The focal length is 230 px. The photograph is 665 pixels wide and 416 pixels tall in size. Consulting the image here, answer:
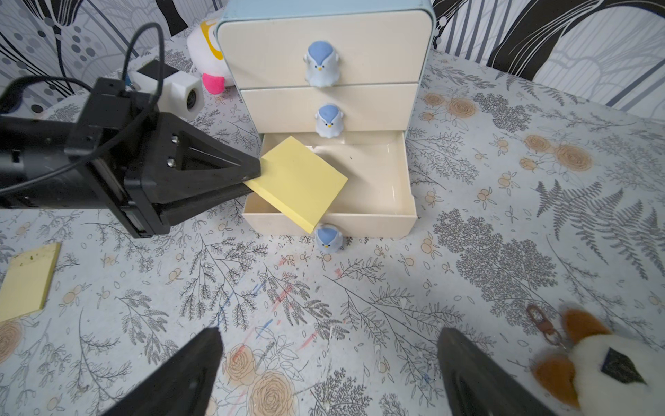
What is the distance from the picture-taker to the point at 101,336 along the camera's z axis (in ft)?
0.778

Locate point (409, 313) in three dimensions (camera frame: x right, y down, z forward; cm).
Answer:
(7.8, 9.6, 22.6)

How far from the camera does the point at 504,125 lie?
1.071ft

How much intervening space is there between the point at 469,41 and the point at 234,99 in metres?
0.405

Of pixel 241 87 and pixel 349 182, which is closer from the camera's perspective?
pixel 241 87

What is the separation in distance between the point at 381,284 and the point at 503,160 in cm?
22.2

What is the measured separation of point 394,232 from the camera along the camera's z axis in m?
0.249

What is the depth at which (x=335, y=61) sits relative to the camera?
0.613 feet

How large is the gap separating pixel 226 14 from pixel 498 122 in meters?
0.353

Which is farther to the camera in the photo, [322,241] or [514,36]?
[514,36]

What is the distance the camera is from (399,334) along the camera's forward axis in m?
0.219

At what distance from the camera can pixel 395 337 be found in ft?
0.715

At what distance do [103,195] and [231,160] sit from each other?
84mm

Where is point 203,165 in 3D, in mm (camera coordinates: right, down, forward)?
(-111, -35, 206)

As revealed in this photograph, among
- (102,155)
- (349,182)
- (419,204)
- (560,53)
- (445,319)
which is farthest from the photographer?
(560,53)

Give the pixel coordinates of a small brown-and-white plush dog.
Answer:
(593, 363)

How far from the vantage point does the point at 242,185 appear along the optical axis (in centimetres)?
20.3

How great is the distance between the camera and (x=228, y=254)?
0.880 feet
